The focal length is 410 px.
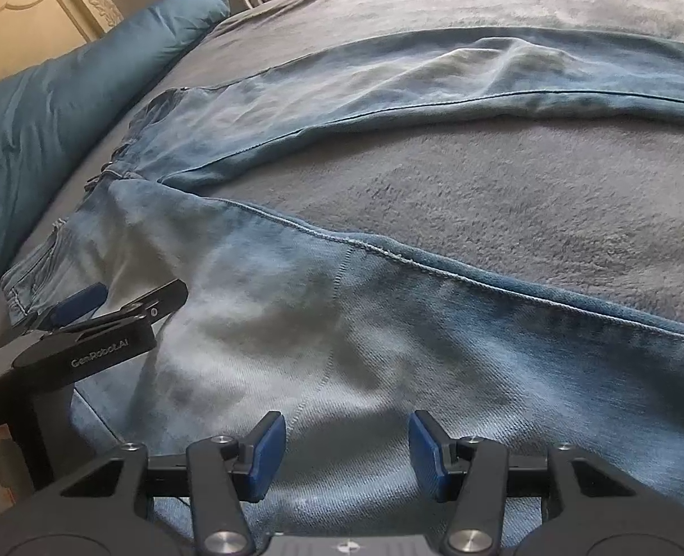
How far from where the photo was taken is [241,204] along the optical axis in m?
0.284

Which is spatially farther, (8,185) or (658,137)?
(8,185)

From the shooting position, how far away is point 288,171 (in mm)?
297

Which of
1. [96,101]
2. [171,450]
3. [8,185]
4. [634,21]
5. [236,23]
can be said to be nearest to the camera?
[171,450]

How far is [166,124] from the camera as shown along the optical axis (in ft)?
1.463

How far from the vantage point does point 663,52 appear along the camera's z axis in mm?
244

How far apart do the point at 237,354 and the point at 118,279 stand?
0.510 ft

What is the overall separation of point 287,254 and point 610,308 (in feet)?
0.551

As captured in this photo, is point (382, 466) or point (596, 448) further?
point (382, 466)

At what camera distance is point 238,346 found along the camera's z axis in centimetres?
21.0

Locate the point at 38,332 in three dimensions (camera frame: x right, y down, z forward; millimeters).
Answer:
(-204, 30, 227)

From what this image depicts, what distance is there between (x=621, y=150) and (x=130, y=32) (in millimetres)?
880

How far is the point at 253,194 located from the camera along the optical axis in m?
0.296

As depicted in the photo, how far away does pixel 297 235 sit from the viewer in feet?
0.794

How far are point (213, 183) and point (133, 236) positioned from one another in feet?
0.256

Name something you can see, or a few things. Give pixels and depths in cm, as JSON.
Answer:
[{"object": "grey fleece-covered bed", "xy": [520, 188], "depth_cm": 20.8}]

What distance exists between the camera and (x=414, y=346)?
0.173m

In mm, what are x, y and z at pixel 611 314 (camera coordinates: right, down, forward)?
(109, 12, 144)
